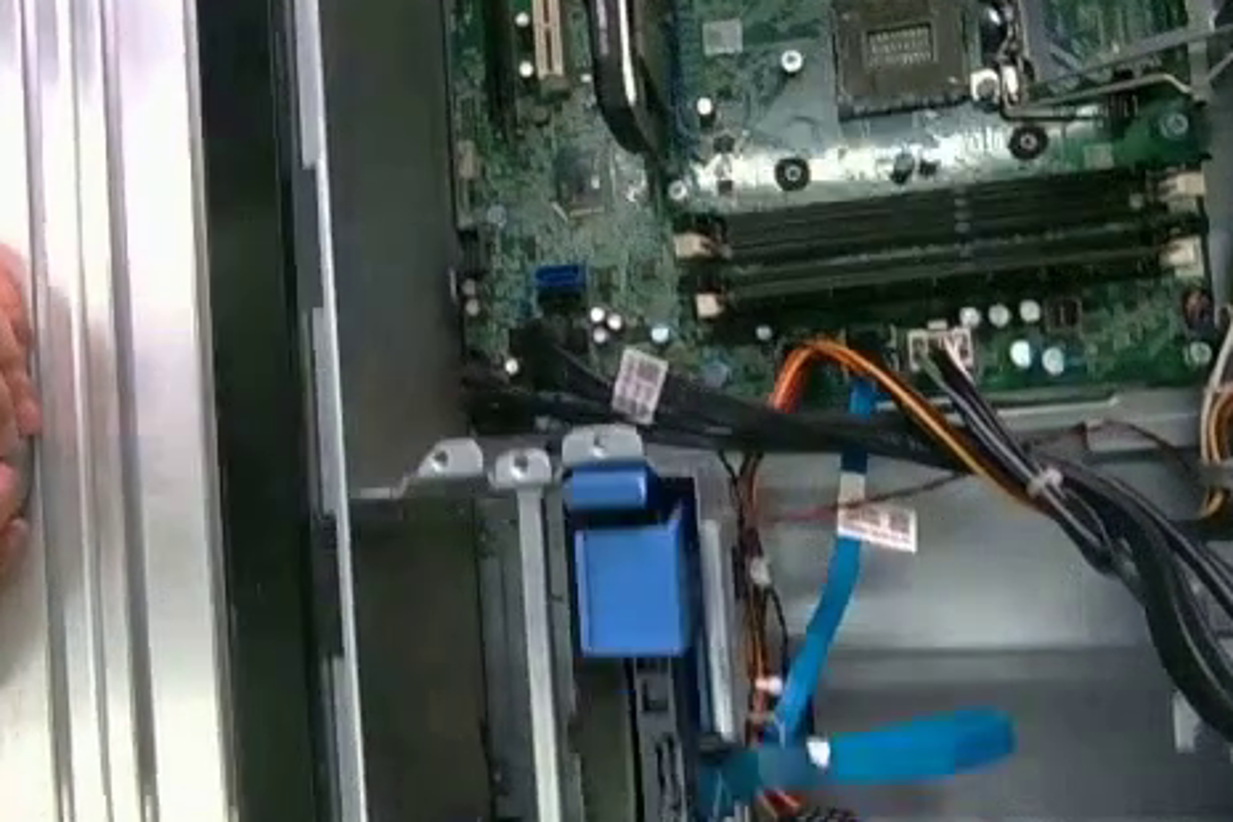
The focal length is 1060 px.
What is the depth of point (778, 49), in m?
0.362
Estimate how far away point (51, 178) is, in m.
0.453
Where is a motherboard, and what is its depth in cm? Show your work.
Position in the image: (852, 70)
Endpoints: (452, 98), (1205, 98)
Apparent size = 1205 − 452 = 753 px
Actual size ≈ 25.5 cm
Distance from the camera = focal length × actual size ÷ apparent size = 1060 × 25.5 ÷ 753 = 35.9 cm
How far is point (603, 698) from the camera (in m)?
0.230
